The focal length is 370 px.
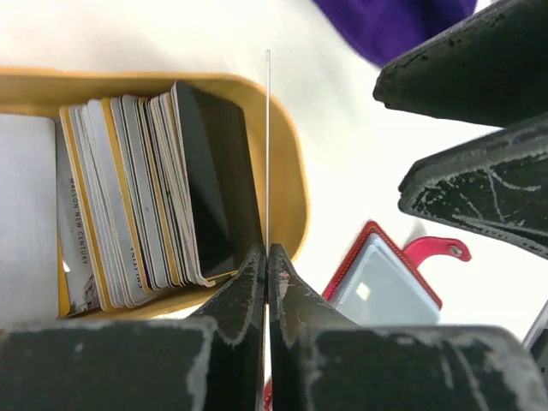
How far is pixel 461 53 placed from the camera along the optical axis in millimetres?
110

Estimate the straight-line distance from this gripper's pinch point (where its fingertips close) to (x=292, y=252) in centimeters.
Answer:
3.9

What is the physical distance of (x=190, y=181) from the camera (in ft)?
0.508

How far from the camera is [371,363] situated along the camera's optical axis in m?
0.031

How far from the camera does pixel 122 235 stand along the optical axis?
152 millimetres

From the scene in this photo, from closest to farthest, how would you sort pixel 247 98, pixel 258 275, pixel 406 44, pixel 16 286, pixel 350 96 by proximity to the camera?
pixel 258 275, pixel 16 286, pixel 247 98, pixel 350 96, pixel 406 44

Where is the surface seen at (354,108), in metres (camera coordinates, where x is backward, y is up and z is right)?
(-0.275, 0.072, 0.059)

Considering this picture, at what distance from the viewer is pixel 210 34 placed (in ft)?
0.718

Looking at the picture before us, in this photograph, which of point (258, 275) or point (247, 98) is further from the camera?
point (247, 98)

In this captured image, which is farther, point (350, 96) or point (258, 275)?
point (350, 96)

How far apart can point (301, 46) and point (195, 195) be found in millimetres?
153

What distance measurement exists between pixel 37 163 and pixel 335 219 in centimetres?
17.7

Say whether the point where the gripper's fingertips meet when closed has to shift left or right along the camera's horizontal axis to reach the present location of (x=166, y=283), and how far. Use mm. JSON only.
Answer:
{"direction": "left", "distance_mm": 44}

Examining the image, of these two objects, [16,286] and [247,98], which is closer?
[16,286]

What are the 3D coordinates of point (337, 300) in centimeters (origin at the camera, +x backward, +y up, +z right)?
(-23.6, -6.1, 4.1)

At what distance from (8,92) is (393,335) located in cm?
16.5

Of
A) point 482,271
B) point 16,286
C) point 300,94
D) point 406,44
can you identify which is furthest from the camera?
point 482,271

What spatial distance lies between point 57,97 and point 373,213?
8.34 inches

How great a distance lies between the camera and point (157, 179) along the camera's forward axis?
0.527 ft

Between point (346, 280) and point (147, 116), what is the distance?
0.524 feet

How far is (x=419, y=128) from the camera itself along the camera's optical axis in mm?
313

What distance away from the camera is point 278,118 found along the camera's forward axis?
0.191m

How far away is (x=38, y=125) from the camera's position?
0.502 ft

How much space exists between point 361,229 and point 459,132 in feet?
0.518

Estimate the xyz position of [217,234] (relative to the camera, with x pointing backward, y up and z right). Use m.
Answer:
(-0.163, -0.013, -0.025)

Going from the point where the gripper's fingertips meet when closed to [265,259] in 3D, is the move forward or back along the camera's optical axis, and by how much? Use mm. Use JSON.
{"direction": "back", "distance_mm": 25}

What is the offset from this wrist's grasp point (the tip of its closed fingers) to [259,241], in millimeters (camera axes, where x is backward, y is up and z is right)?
(-41, 1, -5)
